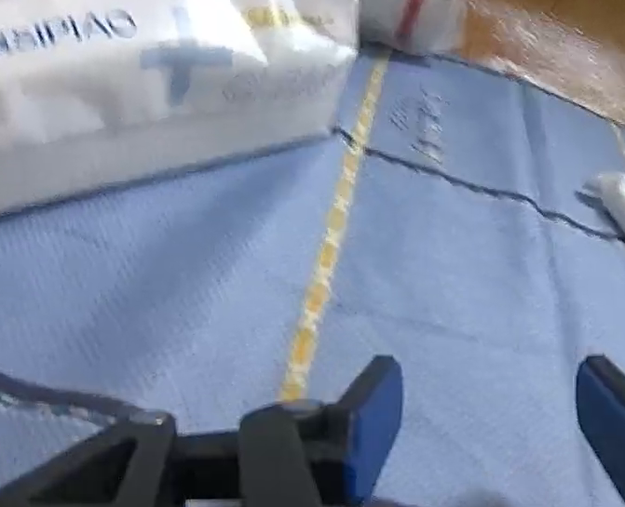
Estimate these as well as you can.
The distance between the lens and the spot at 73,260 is 184 mm.
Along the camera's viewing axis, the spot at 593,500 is 169 mm out.
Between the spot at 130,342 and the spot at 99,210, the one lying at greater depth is the spot at 99,210.
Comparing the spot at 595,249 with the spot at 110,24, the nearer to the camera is the spot at 110,24.
